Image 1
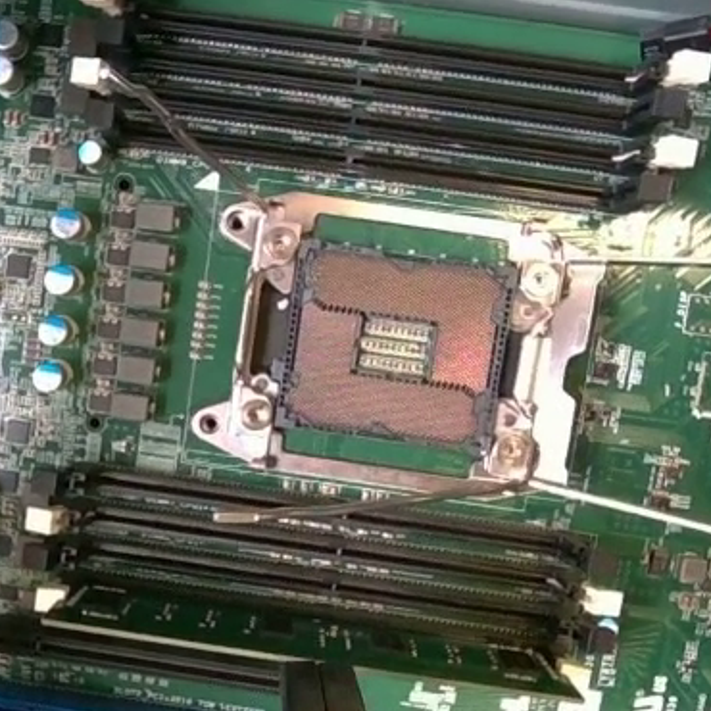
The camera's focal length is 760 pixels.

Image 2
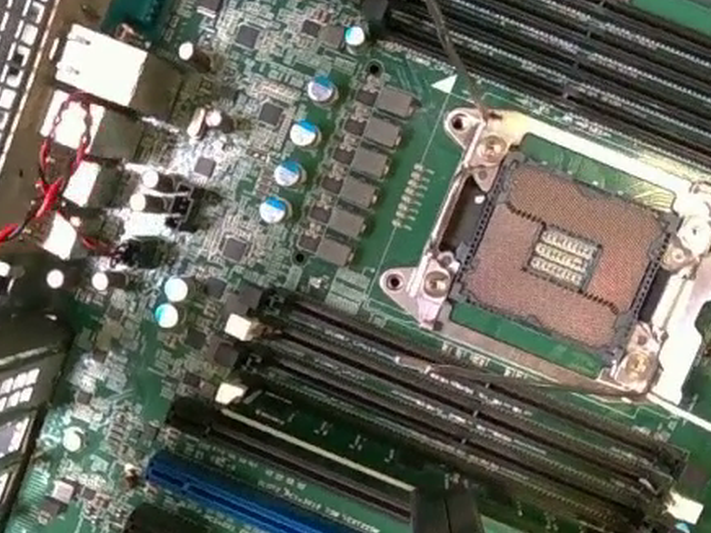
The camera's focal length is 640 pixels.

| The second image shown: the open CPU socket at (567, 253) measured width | 0.085 m. |
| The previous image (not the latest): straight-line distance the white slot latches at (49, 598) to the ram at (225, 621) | 0.047 m. |
